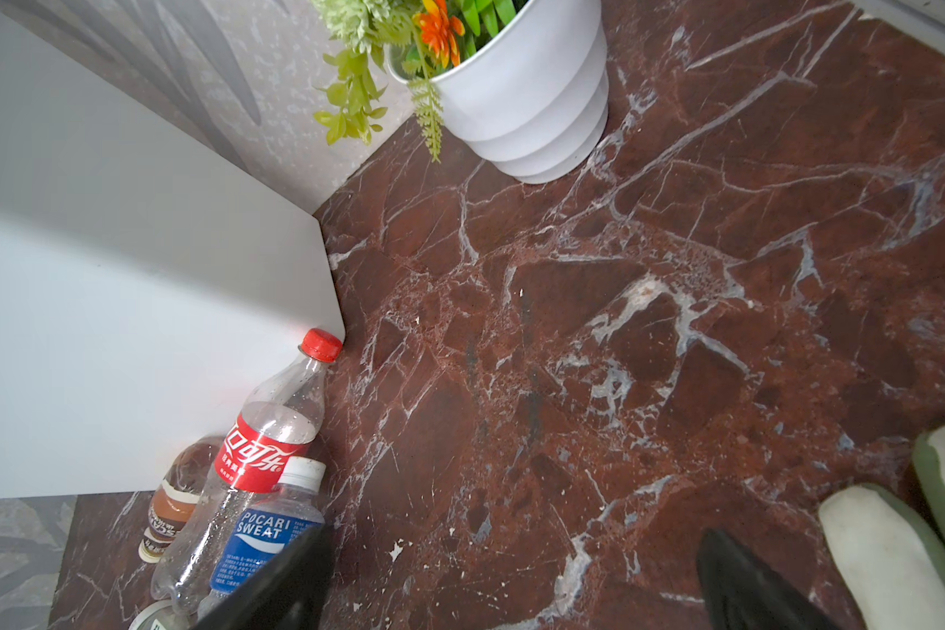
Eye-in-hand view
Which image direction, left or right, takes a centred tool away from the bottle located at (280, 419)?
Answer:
right
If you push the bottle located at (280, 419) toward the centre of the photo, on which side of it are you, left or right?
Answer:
left
